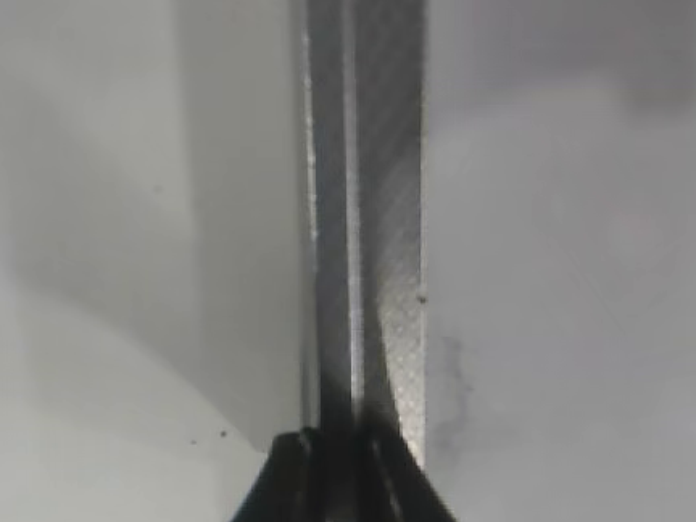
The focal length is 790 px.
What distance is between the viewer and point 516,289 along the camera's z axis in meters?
0.12

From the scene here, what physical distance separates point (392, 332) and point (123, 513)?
0.05m

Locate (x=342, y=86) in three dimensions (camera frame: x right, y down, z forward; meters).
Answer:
(-0.001, -0.024, 0.108)

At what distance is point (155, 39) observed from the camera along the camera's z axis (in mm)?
107

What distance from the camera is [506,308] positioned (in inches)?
4.87

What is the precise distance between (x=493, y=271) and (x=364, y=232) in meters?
0.02

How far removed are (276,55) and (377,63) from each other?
0.56 inches

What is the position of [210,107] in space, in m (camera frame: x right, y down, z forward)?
(-0.019, -0.021, 0.110)

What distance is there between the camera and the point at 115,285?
11.5 centimetres

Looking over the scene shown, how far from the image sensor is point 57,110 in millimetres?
107

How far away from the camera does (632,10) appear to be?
0.11 m

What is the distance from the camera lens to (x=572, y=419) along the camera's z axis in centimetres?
13.1

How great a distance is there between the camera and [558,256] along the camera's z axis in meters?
0.12

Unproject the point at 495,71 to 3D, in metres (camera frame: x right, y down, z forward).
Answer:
(0.021, -0.026, 0.113)

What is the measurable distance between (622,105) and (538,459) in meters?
0.06

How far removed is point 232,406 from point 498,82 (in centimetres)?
6.2

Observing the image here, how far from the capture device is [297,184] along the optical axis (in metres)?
0.12

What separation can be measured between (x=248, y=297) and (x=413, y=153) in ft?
0.10
